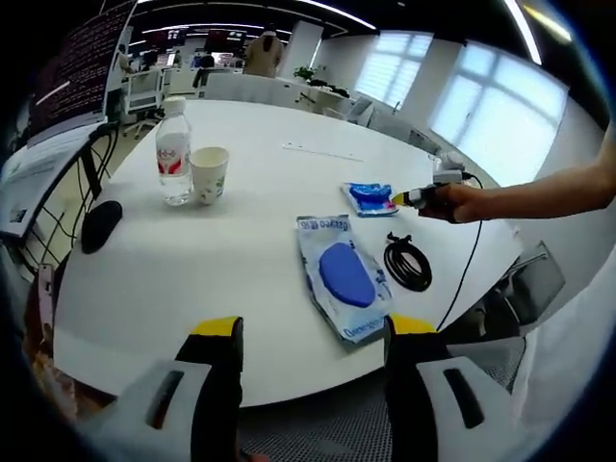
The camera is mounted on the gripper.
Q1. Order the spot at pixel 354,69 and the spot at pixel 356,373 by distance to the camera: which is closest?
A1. The spot at pixel 356,373, I think.

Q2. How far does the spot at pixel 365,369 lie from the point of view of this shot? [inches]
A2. Maybe 7.8 inches.

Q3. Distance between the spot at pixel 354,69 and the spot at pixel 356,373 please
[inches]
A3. approx 200.2 inches

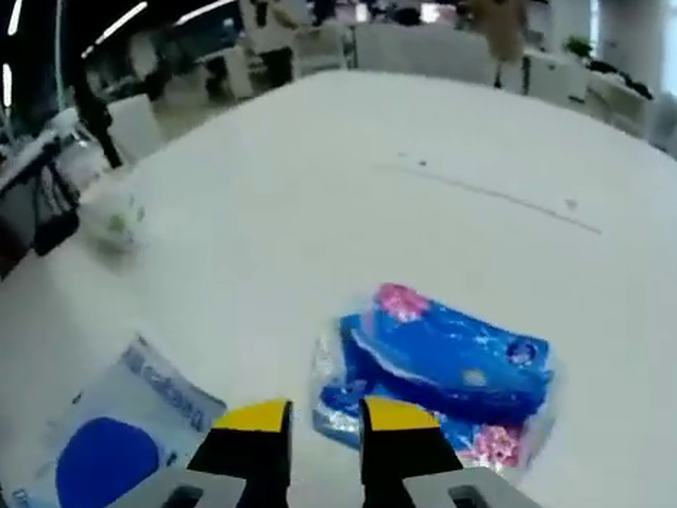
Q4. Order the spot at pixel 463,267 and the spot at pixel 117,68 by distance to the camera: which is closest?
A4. The spot at pixel 463,267, I think.

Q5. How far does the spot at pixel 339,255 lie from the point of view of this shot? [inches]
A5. Maybe 10.1 inches.

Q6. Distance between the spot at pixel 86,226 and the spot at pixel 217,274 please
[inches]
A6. approx 11.8 inches

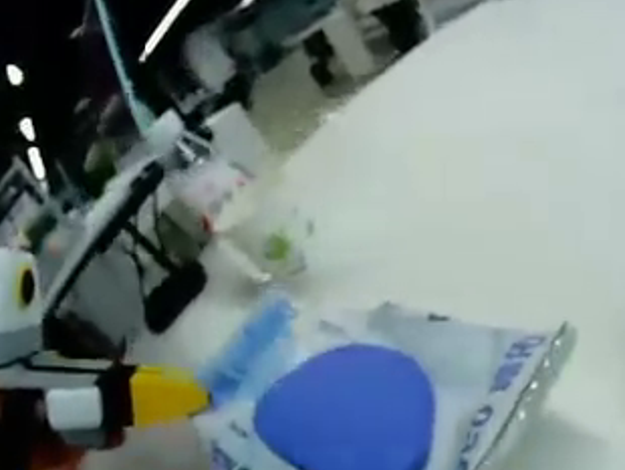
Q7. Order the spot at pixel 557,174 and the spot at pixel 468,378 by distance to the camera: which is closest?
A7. The spot at pixel 468,378, I think.

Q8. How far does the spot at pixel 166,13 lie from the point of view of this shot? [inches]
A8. Maybe 174.7 inches.

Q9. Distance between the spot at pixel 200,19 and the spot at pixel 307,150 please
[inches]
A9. approx 186.3 inches

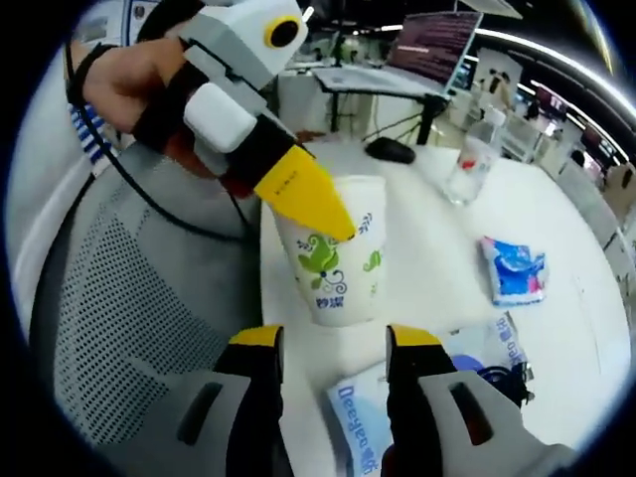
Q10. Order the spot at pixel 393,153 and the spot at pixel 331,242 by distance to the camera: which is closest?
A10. The spot at pixel 331,242, I think.

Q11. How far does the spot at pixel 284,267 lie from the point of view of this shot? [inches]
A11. Maybe 8.5 inches.

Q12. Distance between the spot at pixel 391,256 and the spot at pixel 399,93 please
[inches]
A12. approx 11.8 inches

